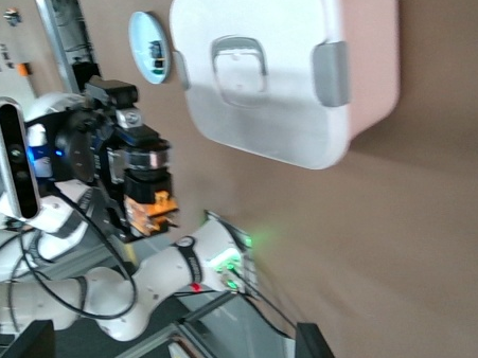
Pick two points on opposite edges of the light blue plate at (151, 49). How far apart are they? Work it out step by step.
True size ≈ 18.1 cm
Opposite edges: (141, 11), (159, 82)
Size in the image = √((159 - 141)² + (82 - 11)²) = 73 px
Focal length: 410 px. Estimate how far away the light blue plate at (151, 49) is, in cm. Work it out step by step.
Distance from the camera = focal length · true size / size in the image = 410 · 18.1 / 73 = 101.7 cm
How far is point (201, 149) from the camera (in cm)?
106.7
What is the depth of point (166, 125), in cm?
119.3
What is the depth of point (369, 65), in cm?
46.4
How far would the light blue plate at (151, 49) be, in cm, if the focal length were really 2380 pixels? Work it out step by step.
Distance from the camera = focal length · true size / size in the image = 2380 · 18.1 / 73 = 590.1 cm
